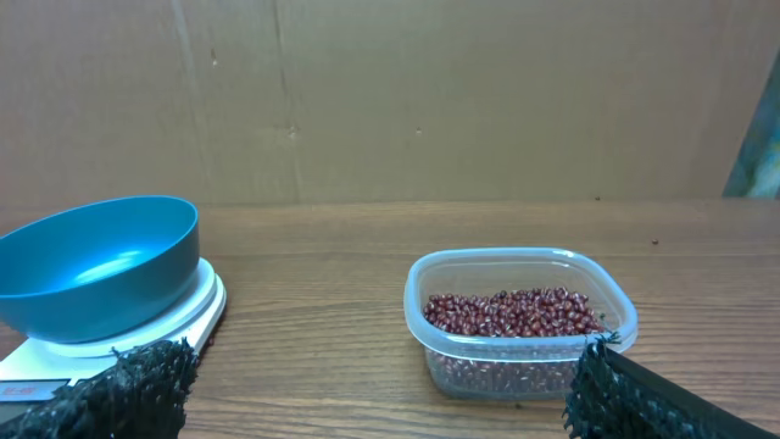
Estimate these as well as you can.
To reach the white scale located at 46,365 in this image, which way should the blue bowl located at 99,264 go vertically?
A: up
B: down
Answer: B
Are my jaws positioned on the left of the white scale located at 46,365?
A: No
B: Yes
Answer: A
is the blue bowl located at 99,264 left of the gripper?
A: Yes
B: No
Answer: A
